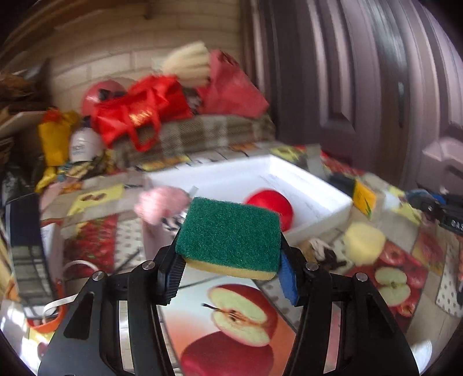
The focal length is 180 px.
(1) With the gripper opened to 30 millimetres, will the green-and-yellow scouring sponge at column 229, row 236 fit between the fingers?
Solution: nope
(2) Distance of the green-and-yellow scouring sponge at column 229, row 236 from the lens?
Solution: 99 millimetres
